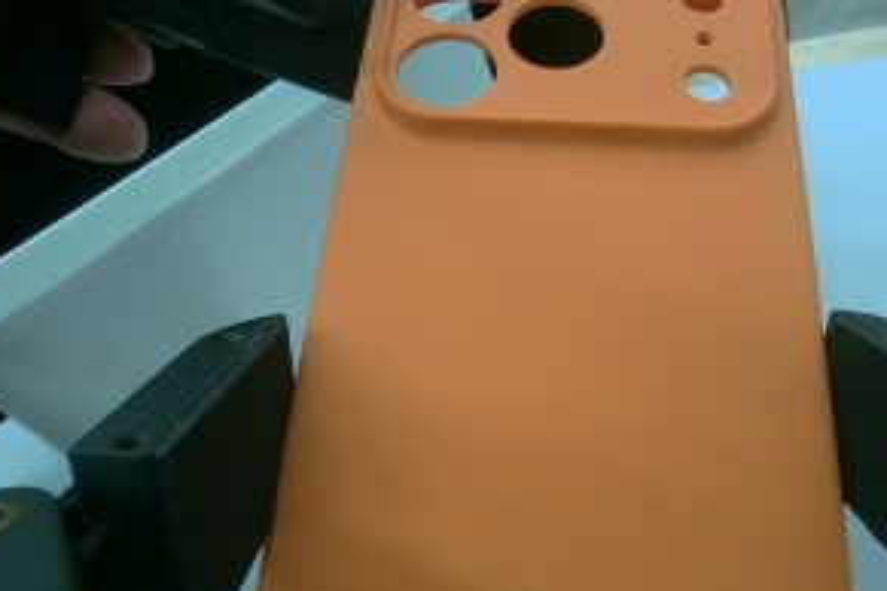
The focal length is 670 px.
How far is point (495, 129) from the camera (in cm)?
10.4
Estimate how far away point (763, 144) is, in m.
0.101
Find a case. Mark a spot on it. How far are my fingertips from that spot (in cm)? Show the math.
Where the fingertips would meet: pixel (560, 403), depth ≈ 11.2 cm
Case: pixel (550, 379), depth ≈ 9.1 cm
Forward = object depth - fingertip depth = 9.1 - 11.2 = -2.1 cm
Right of the fingertips ≈ -0.3 cm
Down from the fingertips ≈ -0.5 cm
Straight-line distance = √(forward² + right² + down²) = √((-2.1)² + (-0.3)² + (-0.5)²) = 2.2 cm
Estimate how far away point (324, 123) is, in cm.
27.1
